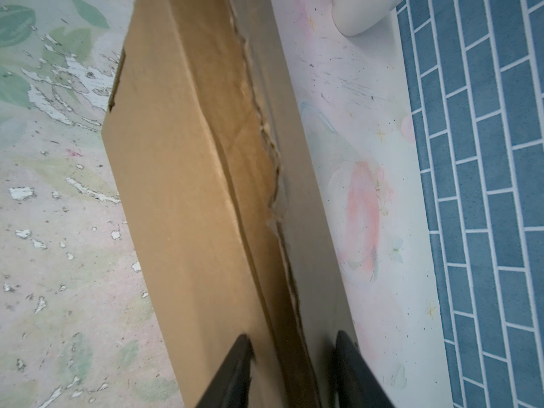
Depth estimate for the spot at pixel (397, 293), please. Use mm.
The spot at pixel (397, 293) sits about 376 millimeters away.
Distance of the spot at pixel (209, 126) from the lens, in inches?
3.1 inches or so.
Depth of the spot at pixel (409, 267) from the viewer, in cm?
Close to 40.2 centimeters.
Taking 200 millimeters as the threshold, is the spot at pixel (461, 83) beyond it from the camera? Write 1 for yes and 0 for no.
1
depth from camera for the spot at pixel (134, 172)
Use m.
0.155 meters from the camera.
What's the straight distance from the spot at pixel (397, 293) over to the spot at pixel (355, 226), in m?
Approximately 0.143 meters.
